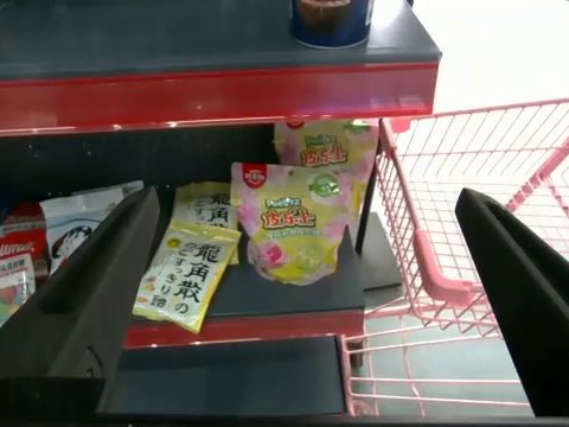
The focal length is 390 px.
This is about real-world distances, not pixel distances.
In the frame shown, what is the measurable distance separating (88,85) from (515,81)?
2292 mm

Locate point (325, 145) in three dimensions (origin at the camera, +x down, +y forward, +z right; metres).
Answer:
(-0.113, 0.653, 0.069)

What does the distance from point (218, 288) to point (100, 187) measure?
13.20 inches

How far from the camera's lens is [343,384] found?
923mm

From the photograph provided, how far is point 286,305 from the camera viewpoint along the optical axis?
2.062ft

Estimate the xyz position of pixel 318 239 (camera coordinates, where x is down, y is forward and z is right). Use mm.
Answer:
(39, 588, 51)

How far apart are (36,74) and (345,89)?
9.25 inches

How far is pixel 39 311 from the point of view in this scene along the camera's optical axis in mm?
77

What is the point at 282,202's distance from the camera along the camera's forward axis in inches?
22.17

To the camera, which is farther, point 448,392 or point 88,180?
point 448,392

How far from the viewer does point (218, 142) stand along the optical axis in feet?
2.356

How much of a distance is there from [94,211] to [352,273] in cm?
46.2

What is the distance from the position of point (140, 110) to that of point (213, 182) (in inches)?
18.49

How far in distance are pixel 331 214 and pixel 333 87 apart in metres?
0.273

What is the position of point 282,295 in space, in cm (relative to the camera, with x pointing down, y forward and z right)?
(13.5, 63.9, -0.2)

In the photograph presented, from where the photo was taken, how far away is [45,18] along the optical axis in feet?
1.206

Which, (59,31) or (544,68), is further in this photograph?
(544,68)

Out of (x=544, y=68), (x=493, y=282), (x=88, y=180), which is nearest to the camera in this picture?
(x=493, y=282)

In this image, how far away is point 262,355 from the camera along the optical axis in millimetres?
968

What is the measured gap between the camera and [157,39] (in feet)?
1.071

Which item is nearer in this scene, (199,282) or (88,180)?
(199,282)

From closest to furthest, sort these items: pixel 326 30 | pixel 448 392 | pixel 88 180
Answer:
pixel 326 30 < pixel 88 180 < pixel 448 392

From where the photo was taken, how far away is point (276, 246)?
602mm
